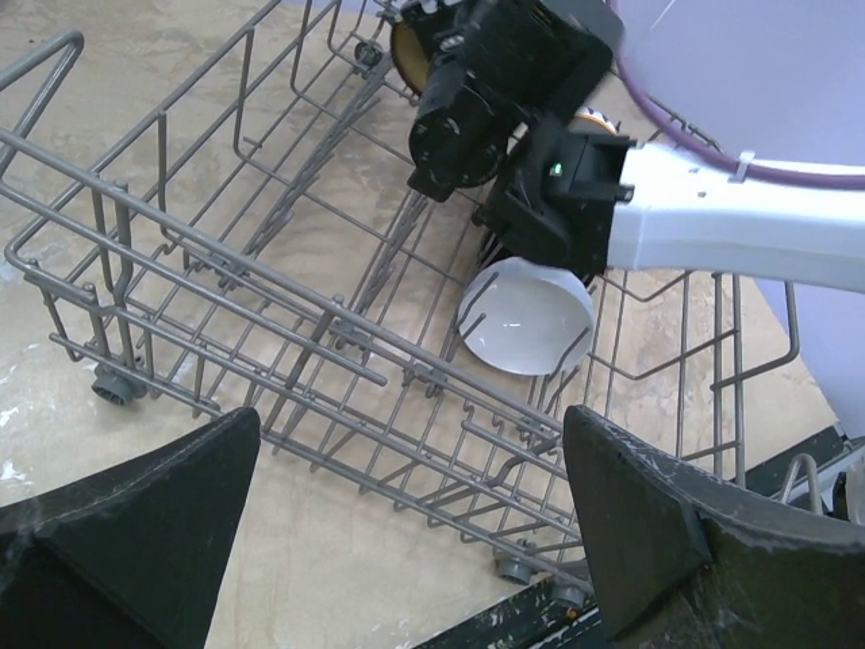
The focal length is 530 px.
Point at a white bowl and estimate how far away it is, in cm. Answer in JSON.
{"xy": [535, 307], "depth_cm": 45.4}
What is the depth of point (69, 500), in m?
0.082
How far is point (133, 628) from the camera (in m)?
0.087
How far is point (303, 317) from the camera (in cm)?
45.3
